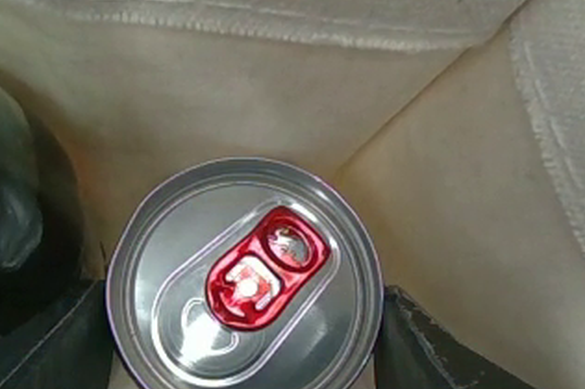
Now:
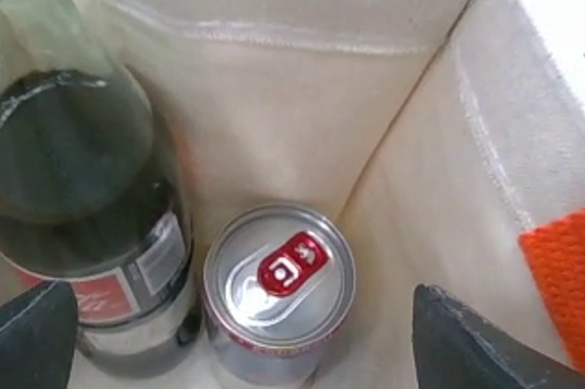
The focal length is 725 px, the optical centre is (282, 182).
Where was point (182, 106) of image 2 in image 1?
[70, 117]
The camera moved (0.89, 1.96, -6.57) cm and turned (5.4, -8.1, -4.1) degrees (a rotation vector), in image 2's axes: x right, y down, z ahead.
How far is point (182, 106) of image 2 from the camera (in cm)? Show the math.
Same point in image 1: (70, 117)
Lens distortion: small
Without the rotation = (70, 117) rotated by (-5.4, 8.1, 4.1) degrees = (181, 176)
Parallax in y = 176 - 106 = 70 px
Pixels from centre = 176 - 182 = -6 px
Depth = (focal length · move down - pixels from centre · move ahead) / parallax = (725 · 1.96 - (-6) · (-6.57)) / 70 = (1421 - 39.42) / 70 = 1381.58 / 70 = 19.7 cm
